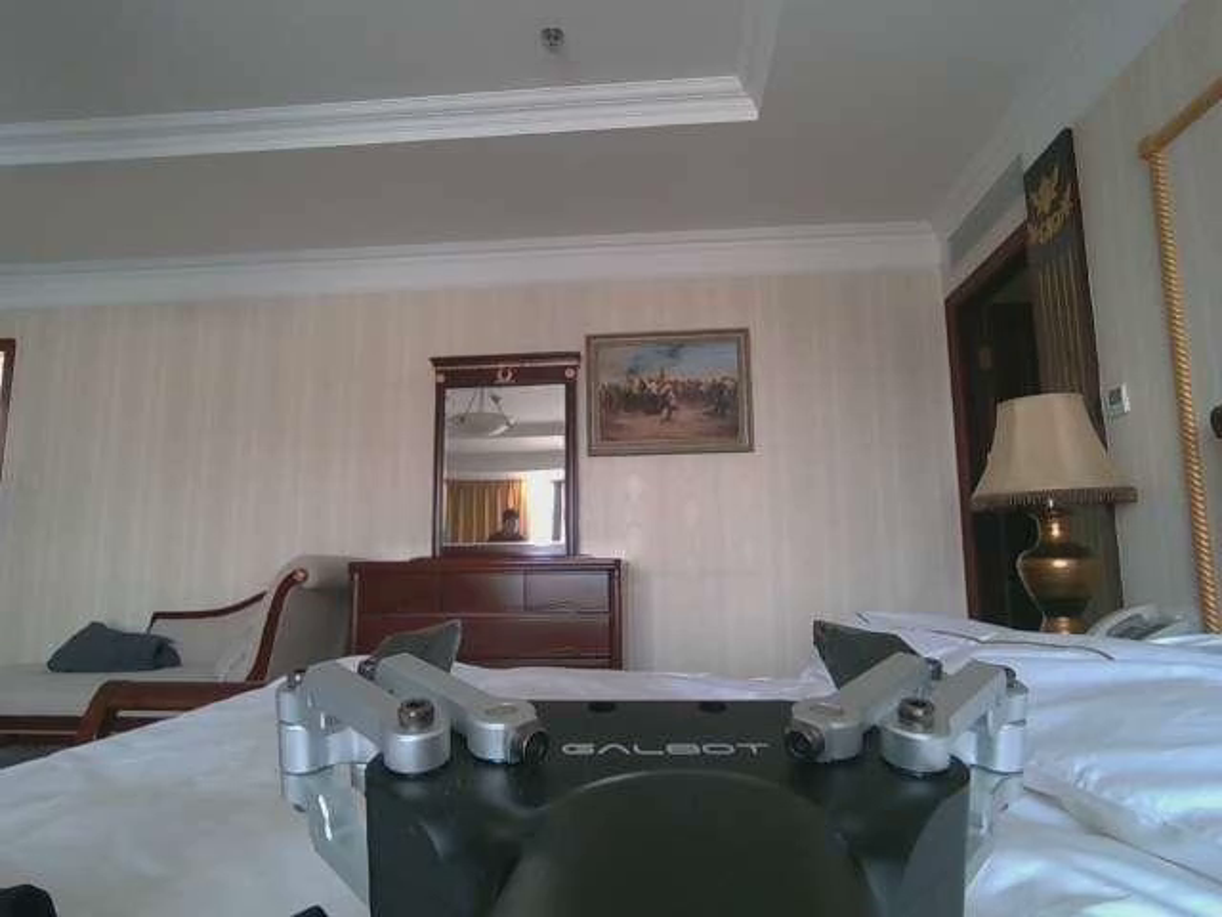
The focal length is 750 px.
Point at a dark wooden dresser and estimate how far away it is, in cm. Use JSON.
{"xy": [527, 610], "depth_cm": 299.1}
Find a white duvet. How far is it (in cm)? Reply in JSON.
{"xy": [163, 820], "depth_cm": 59.4}
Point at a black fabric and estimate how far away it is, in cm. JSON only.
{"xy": [100, 648], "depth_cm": 323.1}
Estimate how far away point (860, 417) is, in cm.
343.9
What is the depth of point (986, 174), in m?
2.95
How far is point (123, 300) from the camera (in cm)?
382.3
